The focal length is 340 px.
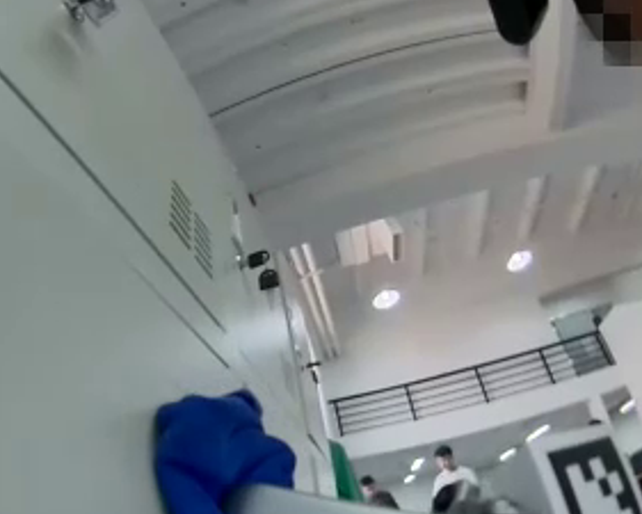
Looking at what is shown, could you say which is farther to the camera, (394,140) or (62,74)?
(394,140)

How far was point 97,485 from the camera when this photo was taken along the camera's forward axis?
0.243 ft

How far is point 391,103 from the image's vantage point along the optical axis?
1803 millimetres

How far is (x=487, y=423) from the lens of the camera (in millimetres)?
5460

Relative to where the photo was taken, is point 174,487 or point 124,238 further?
point 124,238

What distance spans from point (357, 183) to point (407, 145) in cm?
36.1

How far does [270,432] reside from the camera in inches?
11.57

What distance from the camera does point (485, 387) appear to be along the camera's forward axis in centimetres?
580.8

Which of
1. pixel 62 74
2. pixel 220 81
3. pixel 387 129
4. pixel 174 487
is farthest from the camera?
pixel 387 129

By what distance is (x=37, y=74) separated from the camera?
0.13 metres

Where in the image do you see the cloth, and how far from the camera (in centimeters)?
(213,455), 11.4 centimeters

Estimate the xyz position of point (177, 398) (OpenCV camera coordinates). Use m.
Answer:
(-0.068, 0.067, 0.146)

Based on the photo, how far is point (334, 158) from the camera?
193.1 cm

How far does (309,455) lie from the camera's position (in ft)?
1.48

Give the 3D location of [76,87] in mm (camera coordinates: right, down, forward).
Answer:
(-122, -103, 160)

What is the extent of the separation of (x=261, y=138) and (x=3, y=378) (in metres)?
1.81

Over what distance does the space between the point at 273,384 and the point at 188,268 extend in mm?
194

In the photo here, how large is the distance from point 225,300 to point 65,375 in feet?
0.68
